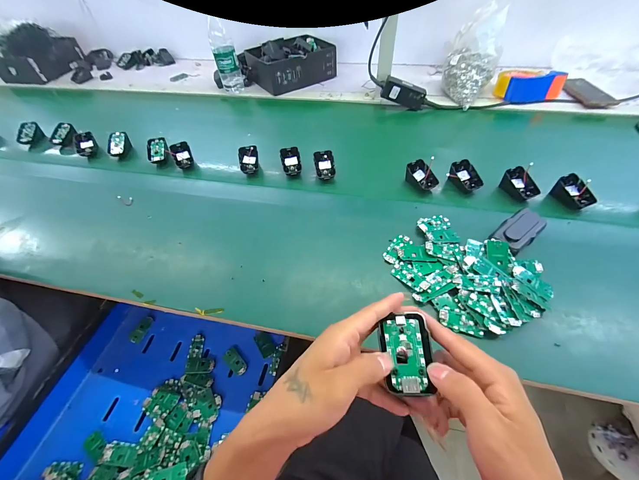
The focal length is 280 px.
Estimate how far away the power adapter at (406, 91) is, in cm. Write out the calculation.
Endpoints: (382, 86), (424, 103)
Physical span ≈ 12.3 cm
Apparent span = sqrt((424 - 382)^2 + (103 - 86)^2) = 45 px
Distance from the camera = focal length * physical span / apparent span = 280 * 12.3 / 45 = 76.5 cm
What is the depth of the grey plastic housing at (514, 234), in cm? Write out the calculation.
Endpoints: (544, 218), (512, 253)
Physical span ≈ 8.2 cm
Apparent span = sqrt((544 - 512)^2 + (253 - 218)^2) = 47 px
Distance from the camera = focal length * physical span / apparent span = 280 * 8.2 / 47 = 48.9 cm
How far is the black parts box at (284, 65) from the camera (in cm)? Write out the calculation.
Endpoints: (248, 73), (336, 51)
Physical span ≈ 29.7 cm
Apparent span = sqrt((336 - 248)^2 + (73 - 51)^2) = 91 px
Distance from the camera = focal length * physical span / apparent span = 280 * 29.7 / 91 = 91.4 cm
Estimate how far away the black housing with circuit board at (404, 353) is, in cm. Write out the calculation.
Endpoints: (400, 312), (413, 396)
Physical span ≈ 7.4 cm
Apparent span = sqrt((413 - 400)^2 + (396 - 312)^2) = 85 px
Distance from the camera = focal length * physical span / apparent span = 280 * 7.4 / 85 = 24.4 cm
